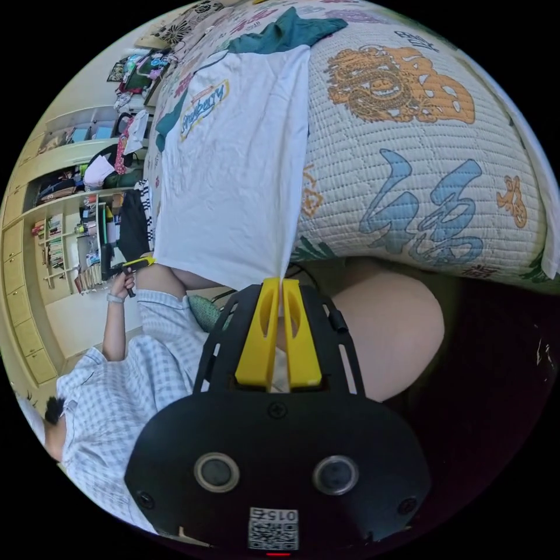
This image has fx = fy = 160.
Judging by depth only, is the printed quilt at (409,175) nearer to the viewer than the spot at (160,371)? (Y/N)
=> Y
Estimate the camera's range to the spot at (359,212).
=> 0.147 m
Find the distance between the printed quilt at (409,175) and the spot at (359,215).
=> 0.067 m
